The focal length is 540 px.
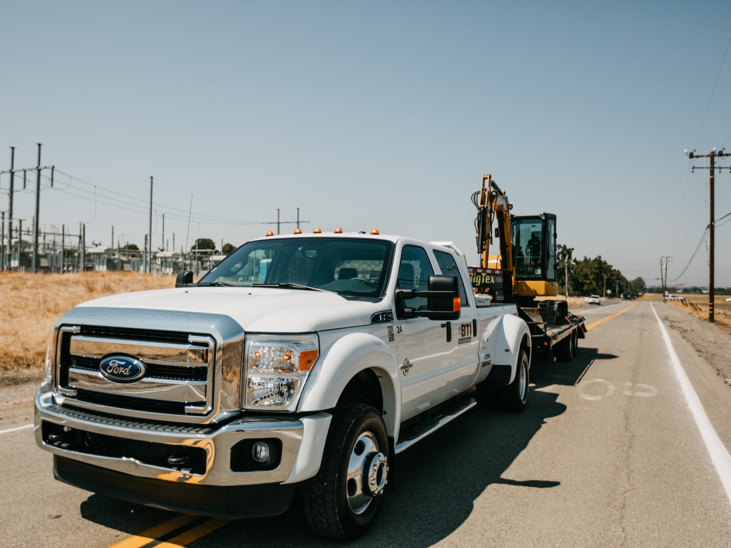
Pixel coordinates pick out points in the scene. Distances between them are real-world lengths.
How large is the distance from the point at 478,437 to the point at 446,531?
99.9 inches

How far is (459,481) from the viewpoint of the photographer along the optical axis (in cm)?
465

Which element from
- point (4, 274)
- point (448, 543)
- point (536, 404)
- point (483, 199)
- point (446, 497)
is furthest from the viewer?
point (4, 274)

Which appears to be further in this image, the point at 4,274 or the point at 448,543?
the point at 4,274

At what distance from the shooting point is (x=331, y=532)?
329cm

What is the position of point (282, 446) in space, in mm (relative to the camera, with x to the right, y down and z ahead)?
(-451, 941, 2937)

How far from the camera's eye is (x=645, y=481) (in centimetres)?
481

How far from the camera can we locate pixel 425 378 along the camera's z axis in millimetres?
4580

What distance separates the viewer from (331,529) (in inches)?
129

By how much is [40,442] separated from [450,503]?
2898 millimetres

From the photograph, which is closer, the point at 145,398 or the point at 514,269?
the point at 145,398

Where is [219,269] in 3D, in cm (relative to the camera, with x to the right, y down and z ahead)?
(-137, -4, 503)

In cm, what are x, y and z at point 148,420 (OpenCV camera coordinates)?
(-124, 84, 306)

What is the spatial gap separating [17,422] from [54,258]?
4979cm

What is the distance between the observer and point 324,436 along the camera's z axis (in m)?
3.09

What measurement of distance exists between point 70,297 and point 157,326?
59.0 feet

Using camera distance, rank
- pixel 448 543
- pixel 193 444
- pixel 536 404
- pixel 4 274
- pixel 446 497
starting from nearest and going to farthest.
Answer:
pixel 193 444 → pixel 448 543 → pixel 446 497 → pixel 536 404 → pixel 4 274

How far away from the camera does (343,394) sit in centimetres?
369

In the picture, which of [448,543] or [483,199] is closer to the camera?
[448,543]

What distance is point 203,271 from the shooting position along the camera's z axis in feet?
187

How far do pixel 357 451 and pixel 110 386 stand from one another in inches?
61.9

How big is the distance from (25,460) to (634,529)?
4973mm

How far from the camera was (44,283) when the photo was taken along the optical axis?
24159 mm
